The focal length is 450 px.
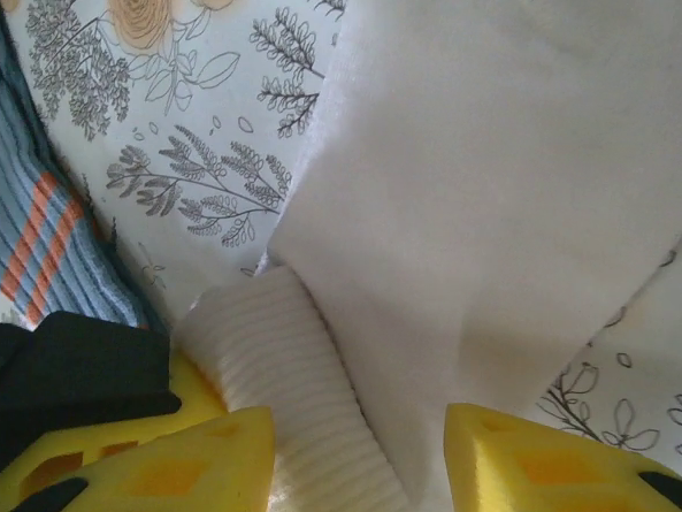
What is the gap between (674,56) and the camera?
0.248 feet

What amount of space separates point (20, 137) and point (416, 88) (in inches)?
7.67

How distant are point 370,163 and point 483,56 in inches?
1.42

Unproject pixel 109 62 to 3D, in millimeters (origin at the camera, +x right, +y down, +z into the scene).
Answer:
(-89, -75, 174)

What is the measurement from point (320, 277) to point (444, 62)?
6.4 cm

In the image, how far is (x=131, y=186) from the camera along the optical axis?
0.588ft

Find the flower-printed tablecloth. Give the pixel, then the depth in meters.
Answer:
(202, 152), 0.151 meters

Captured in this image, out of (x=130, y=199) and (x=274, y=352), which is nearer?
(x=274, y=352)

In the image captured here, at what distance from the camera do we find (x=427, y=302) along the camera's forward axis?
0.367ft

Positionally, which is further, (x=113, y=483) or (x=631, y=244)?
(x=631, y=244)

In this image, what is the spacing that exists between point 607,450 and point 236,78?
0.431 ft

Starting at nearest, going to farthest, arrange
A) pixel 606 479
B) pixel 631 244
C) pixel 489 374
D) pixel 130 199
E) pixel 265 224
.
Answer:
pixel 606 479
pixel 631 244
pixel 489 374
pixel 265 224
pixel 130 199

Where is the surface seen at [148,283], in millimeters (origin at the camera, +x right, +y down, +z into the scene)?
(-78, 11, 183)

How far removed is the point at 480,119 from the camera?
97mm

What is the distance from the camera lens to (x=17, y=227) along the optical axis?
0.219 m

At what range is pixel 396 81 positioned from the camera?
0.107 m

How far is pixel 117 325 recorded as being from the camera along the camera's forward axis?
127 mm

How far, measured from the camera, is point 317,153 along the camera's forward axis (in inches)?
4.87
